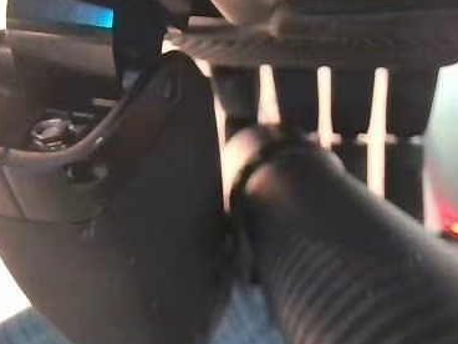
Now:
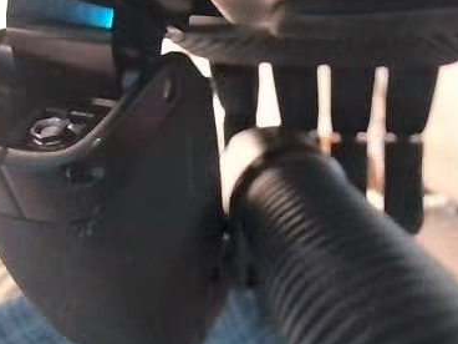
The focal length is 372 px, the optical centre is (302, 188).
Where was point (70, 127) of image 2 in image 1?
on the gripper
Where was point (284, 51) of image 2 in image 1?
on the gripper
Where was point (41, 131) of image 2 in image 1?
on the gripper
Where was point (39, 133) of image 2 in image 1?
on the gripper
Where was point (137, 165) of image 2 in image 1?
on the gripper
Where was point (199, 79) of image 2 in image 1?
on the gripper
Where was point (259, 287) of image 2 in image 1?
on the gripper
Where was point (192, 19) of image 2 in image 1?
on the gripper
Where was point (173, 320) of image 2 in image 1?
on the gripper
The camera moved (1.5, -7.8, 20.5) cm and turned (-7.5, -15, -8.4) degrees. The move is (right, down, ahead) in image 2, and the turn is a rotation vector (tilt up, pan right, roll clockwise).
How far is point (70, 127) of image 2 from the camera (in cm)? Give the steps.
In image 1: it moves with the camera, so can't triangulate
Depth by eye ~ 5.6 cm
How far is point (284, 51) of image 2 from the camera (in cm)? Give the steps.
In image 1: it moves with the camera, so can't triangulate
Depth by eye ~ 8.3 cm
